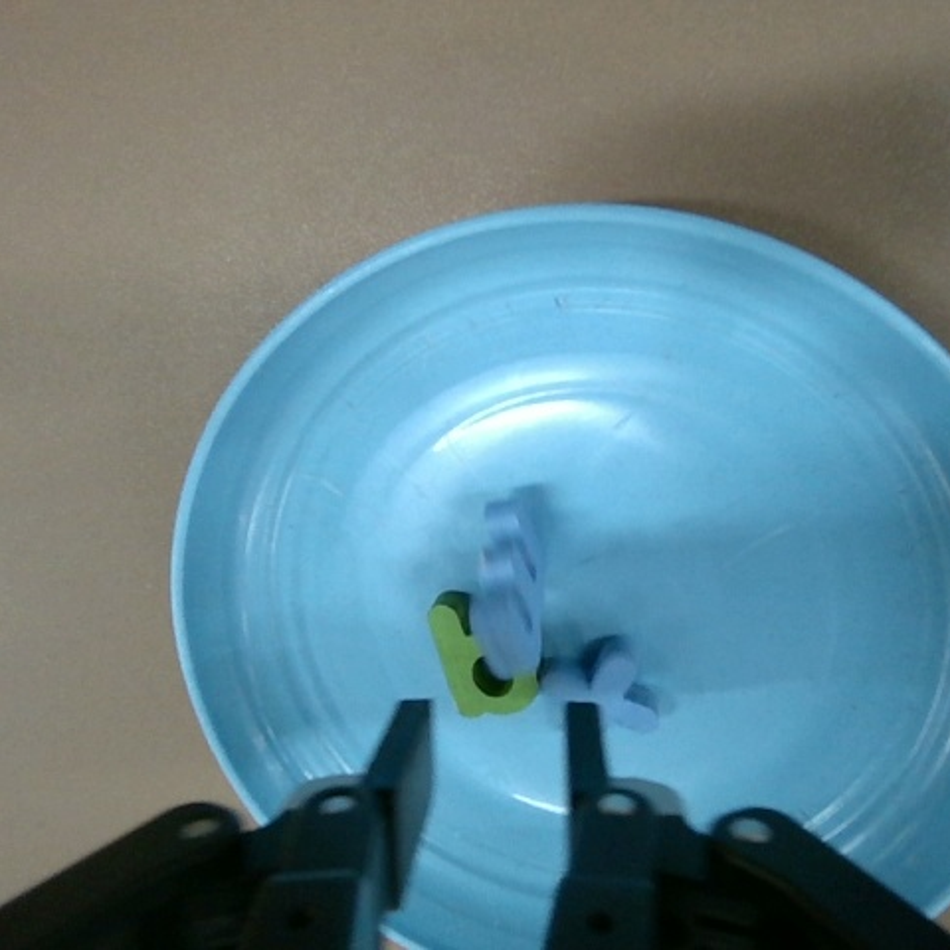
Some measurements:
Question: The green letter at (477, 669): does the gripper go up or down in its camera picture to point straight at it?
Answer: Up.

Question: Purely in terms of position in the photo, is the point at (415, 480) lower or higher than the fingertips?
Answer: Higher.

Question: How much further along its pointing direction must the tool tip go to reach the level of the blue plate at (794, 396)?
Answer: 0.9 cm.

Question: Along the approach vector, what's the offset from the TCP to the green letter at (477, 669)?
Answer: 3.2 cm.

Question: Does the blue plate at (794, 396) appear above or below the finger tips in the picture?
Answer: Above.

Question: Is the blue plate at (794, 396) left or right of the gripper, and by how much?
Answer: 6.5 cm to the right.

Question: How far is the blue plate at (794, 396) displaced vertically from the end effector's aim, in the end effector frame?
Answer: 8.1 cm up.

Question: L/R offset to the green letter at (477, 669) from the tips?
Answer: 0.6 cm to the left.

